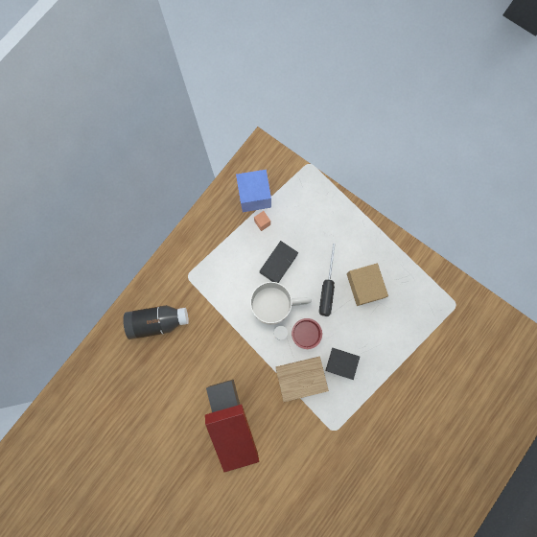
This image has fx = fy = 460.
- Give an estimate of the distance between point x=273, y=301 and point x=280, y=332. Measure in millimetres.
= 61
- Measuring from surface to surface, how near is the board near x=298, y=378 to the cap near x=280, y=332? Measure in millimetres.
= 44
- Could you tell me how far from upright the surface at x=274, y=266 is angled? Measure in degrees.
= 90
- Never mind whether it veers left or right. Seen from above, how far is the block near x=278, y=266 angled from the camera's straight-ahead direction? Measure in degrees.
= 35
